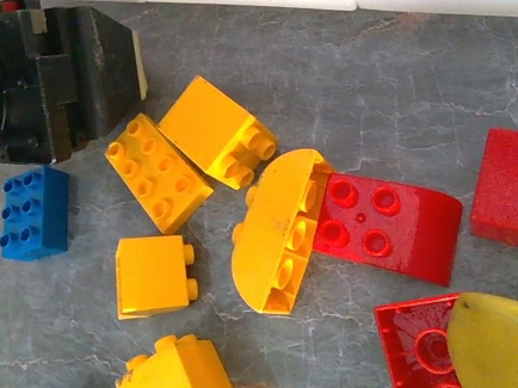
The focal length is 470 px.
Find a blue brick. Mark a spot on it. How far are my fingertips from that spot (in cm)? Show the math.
Where the fingertips would meet: pixel (215, 316), depth ~ 9.3 cm
Blue brick: pixel (35, 215), depth ~ 25.9 cm
Forward = object depth - fingertip depth = 25.9 - 9.3 = 16.6 cm
Right of the fingertips ~ -10.0 cm
Down from the fingertips ~ 0.6 cm
Distance = sqrt(forward**2 + right**2 + down**2) = sqrt(16.6**2 + (-10.0)**2 + 0.6**2) = 19.4 cm
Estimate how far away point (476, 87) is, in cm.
18.8
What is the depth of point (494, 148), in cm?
14.9
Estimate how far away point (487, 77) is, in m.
0.187
